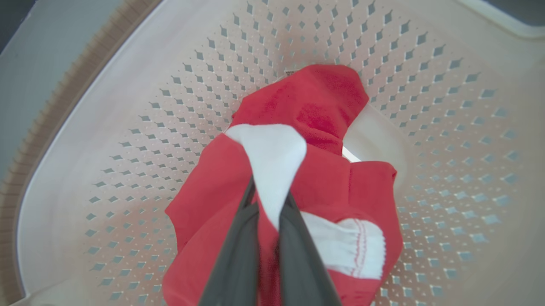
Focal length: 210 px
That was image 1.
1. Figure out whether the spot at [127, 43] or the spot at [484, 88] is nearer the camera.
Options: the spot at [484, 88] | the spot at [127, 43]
the spot at [484, 88]
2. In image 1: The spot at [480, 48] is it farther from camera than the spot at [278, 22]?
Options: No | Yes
No
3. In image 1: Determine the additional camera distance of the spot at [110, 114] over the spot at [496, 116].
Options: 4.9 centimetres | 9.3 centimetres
4.9 centimetres
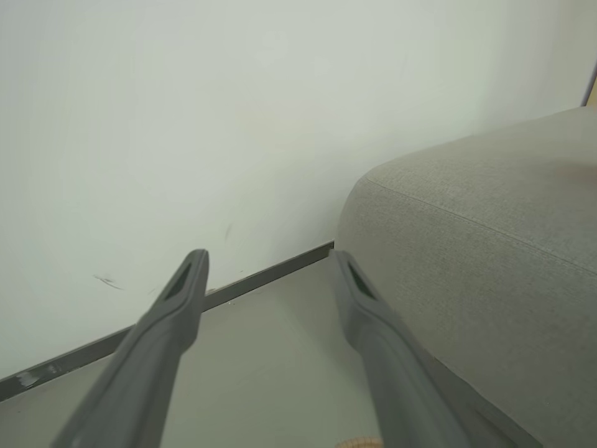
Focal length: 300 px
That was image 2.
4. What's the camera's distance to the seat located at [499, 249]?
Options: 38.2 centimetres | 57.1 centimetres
38.2 centimetres
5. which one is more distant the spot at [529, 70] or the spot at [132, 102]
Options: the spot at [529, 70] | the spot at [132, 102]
the spot at [529, 70]
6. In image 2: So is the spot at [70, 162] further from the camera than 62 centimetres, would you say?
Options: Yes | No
No
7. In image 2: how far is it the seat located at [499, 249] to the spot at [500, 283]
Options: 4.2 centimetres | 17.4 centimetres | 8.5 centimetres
4.2 centimetres
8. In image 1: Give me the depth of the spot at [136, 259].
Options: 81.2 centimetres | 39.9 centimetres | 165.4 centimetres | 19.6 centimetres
19.6 centimetres
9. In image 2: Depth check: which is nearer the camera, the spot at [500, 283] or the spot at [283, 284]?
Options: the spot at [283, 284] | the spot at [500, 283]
the spot at [500, 283]
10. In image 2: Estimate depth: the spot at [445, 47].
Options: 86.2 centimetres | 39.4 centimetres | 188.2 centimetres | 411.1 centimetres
86.2 centimetres
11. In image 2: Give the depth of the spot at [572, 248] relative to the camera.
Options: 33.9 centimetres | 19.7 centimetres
33.9 centimetres
